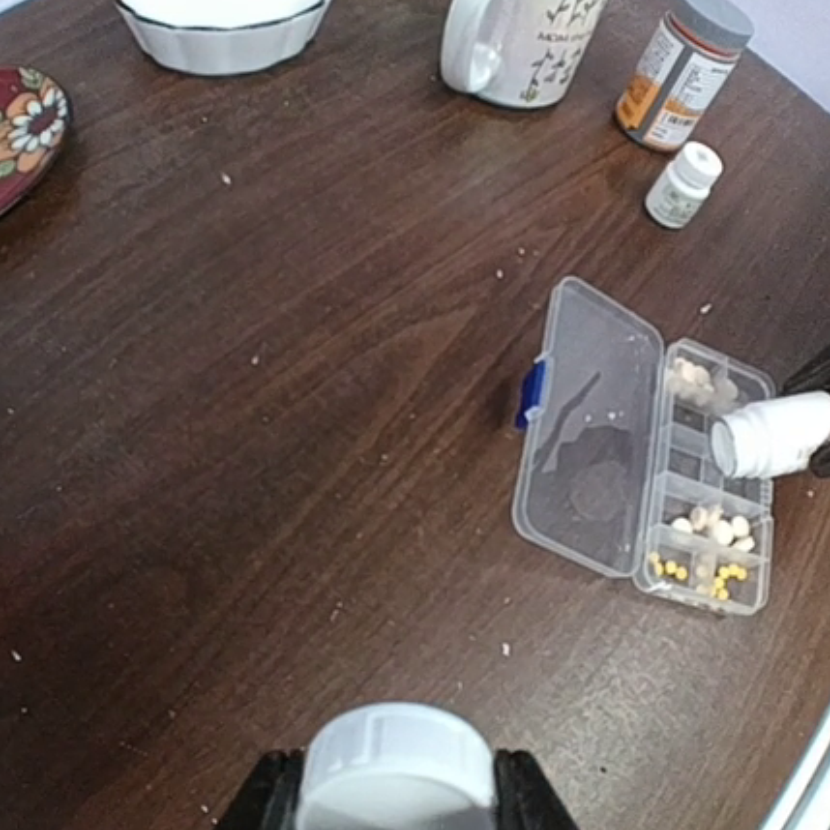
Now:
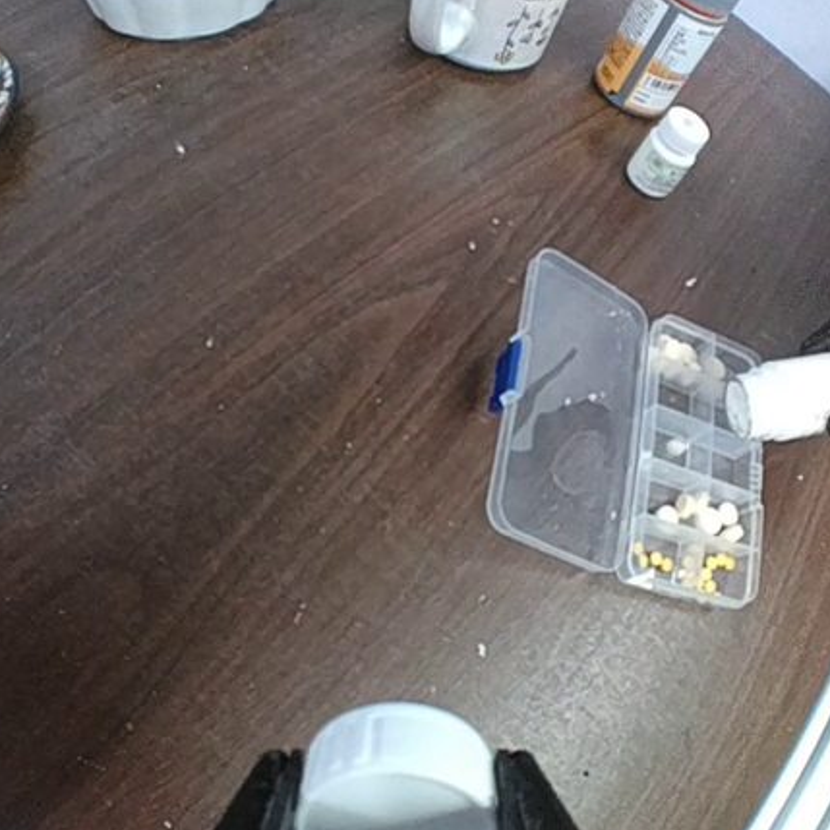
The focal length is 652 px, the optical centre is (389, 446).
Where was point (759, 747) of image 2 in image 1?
[770, 750]
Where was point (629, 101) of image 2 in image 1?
[648, 137]
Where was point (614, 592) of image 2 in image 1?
[631, 598]
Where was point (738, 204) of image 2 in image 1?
[752, 234]
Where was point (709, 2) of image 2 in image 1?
[721, 41]
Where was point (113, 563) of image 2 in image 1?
[161, 561]
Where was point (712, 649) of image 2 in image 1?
[724, 654]
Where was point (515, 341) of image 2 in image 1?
[539, 362]
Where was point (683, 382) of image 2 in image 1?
[698, 402]
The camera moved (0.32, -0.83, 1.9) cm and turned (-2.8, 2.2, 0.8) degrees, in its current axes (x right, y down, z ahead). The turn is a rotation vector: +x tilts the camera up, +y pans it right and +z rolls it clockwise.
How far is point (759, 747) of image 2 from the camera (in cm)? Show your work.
Same point in image 1: (770, 750)
Lens distortion: too large to triangulate
Estimated depth ≈ 24.0 cm
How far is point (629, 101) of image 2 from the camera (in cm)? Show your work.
Same point in image 1: (648, 137)
Lens distortion: too large to triangulate
Estimated depth ≈ 34.9 cm
